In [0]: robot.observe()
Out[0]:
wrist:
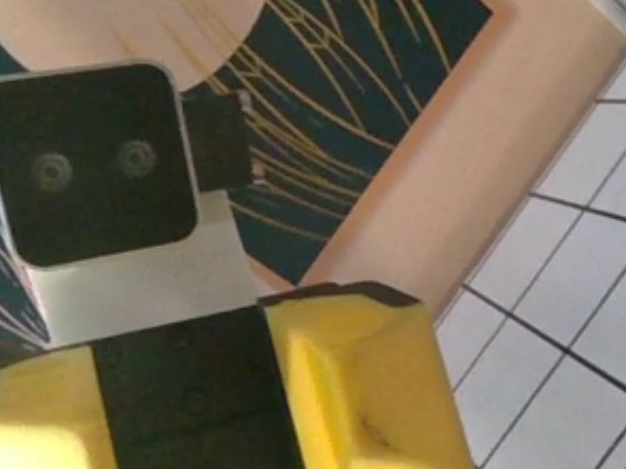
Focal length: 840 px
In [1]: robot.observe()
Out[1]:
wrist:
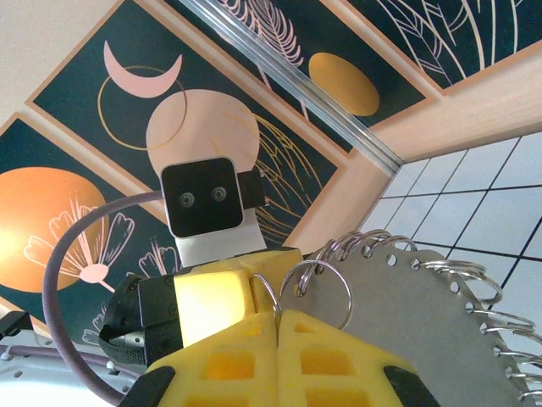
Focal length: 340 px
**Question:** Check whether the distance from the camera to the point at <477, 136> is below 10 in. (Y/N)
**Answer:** N.

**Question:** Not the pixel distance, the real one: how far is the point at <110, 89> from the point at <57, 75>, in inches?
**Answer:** roughly 4.2 in

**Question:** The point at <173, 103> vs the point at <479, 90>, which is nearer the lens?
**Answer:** The point at <479, 90> is nearer the lens.

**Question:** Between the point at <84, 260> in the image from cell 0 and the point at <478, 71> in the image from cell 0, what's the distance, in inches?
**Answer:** Somewhere around 24.9 in.

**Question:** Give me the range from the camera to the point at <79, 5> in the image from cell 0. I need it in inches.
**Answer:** The depth is 28.2 in.

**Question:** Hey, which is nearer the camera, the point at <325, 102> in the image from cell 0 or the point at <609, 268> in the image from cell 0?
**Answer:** The closer one is the point at <609, 268> in the image from cell 0.

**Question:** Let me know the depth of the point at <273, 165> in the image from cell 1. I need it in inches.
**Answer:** The camera is 31.0 in from the point at <273, 165> in the image from cell 1.

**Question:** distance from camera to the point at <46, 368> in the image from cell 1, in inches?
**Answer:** Approximately 11.0 in.

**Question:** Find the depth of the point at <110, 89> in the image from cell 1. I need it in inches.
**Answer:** It's about 28.3 in away.

